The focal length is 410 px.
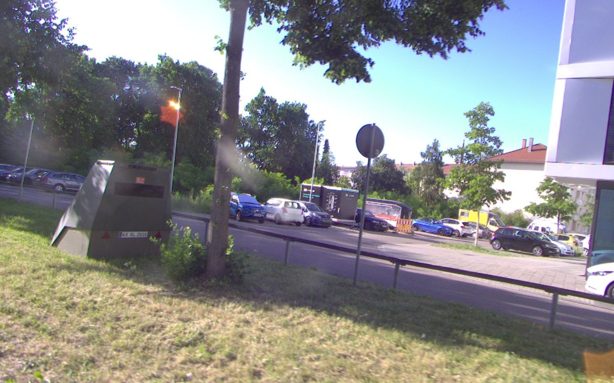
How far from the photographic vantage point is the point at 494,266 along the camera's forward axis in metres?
14.4

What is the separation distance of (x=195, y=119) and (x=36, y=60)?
183 ft

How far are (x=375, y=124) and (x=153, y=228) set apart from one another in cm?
449

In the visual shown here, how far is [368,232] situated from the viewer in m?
28.1

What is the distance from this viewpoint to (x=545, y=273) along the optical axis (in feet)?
44.7

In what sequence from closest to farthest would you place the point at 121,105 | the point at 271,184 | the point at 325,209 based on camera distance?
the point at 325,209 → the point at 271,184 → the point at 121,105

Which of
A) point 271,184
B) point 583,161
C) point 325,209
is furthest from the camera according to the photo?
point 271,184

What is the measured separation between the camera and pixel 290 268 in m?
8.45

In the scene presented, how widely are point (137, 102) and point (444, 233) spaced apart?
55.1 m

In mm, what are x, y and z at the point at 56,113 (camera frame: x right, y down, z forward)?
(-35402, -10594, 61255)

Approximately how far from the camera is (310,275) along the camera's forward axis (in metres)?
7.87

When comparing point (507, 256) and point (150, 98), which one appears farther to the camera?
point (150, 98)

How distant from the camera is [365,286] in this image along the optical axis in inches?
296

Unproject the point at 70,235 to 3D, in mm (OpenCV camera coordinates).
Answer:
(-4242, 783, 7626)

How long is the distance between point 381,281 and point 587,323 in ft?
12.8

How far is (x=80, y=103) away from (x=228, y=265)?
222ft

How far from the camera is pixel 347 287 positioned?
718cm

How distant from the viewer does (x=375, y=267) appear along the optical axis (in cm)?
1118

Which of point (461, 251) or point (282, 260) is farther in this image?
point (461, 251)

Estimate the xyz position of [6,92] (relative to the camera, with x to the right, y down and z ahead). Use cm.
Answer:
(-739, -232, 1077)

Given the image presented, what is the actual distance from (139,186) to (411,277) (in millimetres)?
6557

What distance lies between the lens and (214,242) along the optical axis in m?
6.13

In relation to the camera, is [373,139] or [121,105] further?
[121,105]
